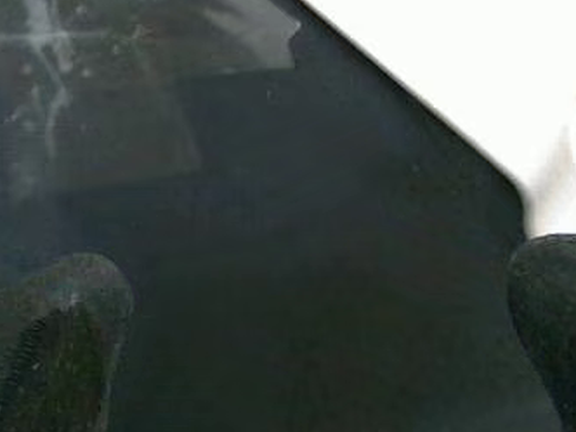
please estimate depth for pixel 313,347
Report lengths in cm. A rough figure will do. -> That's 18 centimetres.
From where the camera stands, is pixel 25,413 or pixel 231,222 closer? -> That would be pixel 25,413.
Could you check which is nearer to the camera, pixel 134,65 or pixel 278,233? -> Pixel 278,233 is nearer.
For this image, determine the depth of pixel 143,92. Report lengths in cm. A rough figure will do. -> Around 24 centimetres.
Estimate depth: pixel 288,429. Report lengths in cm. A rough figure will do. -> It's about 17 centimetres away.
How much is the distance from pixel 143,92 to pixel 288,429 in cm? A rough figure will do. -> approx 13 centimetres
